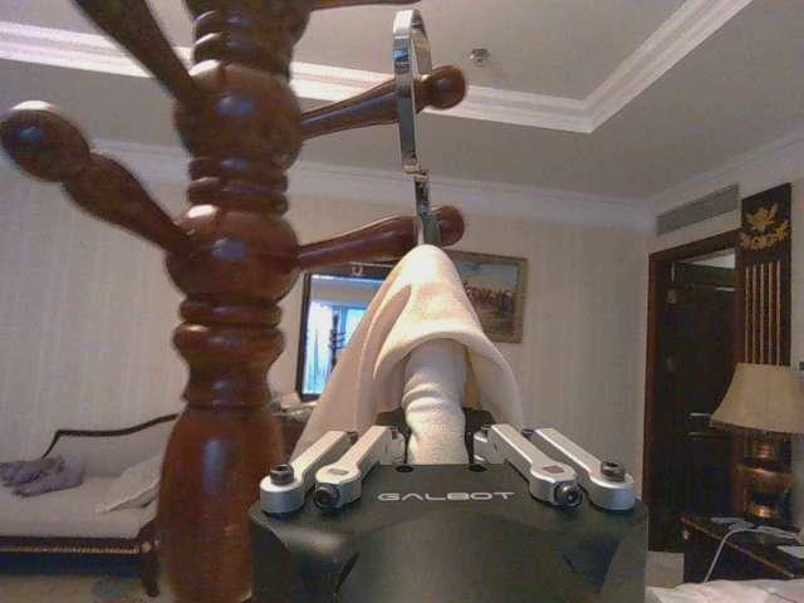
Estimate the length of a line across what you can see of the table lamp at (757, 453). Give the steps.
Actual size ≈ 71.5 cm
Edges: (757, 364), (757, 519)
Size in pixels = 519 - 364 = 155 px
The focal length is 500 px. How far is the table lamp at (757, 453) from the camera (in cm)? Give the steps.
Depth = focal length * actual size / size in pixels = 500 * 71.5 / 155 = 230.6 cm
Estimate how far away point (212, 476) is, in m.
0.30
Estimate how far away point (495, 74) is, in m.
2.38
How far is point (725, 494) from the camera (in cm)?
325.2
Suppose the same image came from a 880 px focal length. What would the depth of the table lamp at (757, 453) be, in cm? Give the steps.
Depth = focal length * actual size / size in pixels = 880 * 71.5 / 155 = 405.9 cm
